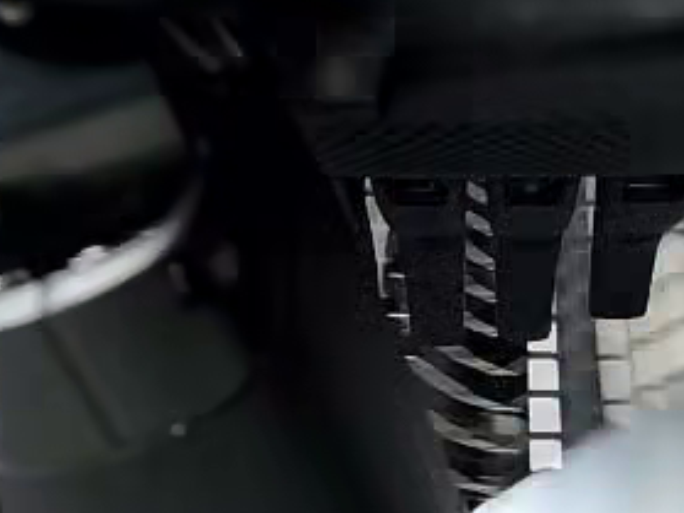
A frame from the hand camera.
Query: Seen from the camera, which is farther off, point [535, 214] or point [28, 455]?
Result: point [535, 214]
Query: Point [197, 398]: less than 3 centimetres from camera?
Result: no
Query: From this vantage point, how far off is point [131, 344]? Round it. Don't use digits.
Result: five centimetres
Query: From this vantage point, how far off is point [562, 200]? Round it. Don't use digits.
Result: eleven centimetres
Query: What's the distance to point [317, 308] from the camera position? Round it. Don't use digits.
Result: six centimetres
